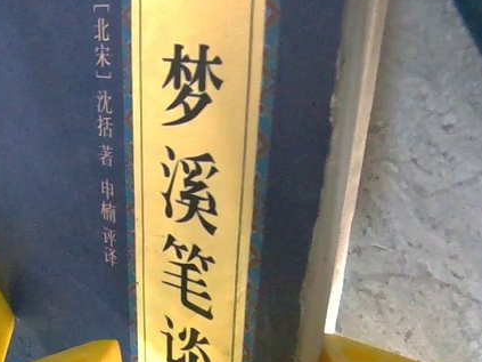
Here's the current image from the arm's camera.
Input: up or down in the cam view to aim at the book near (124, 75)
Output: up
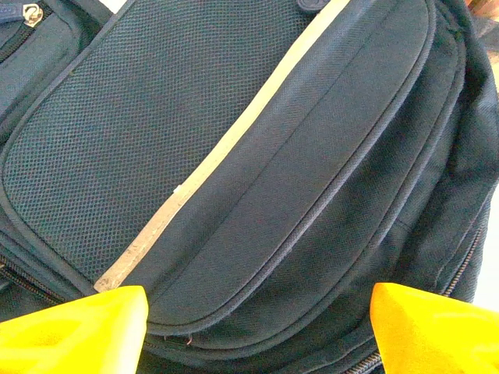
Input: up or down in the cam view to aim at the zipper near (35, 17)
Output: up
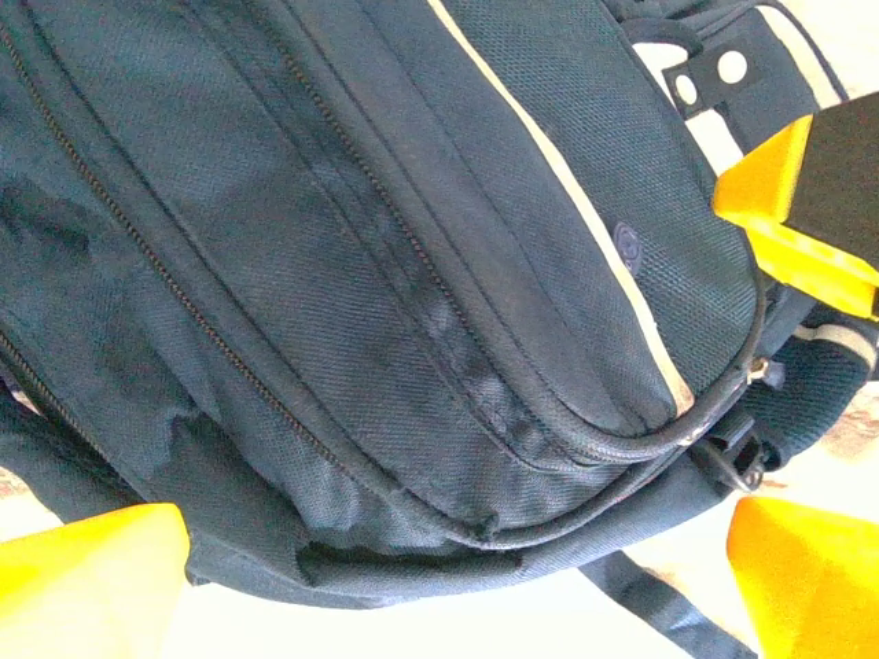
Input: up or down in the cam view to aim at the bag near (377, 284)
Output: up
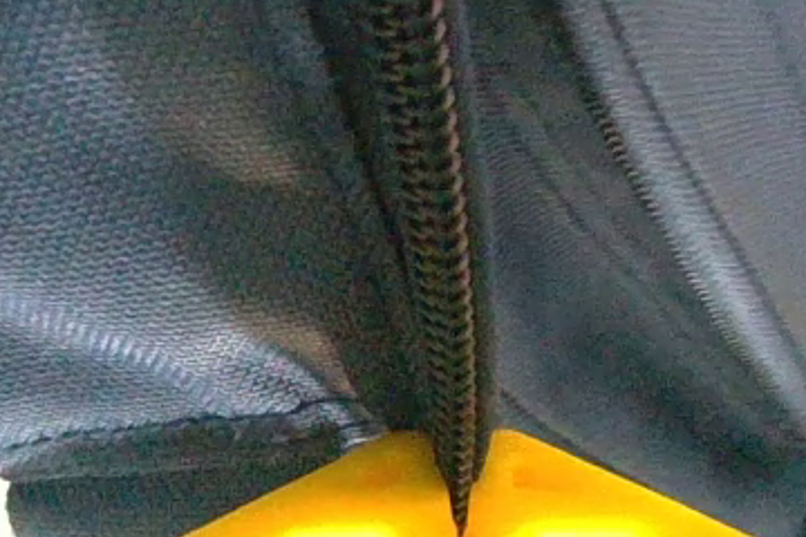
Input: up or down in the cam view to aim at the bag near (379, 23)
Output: up
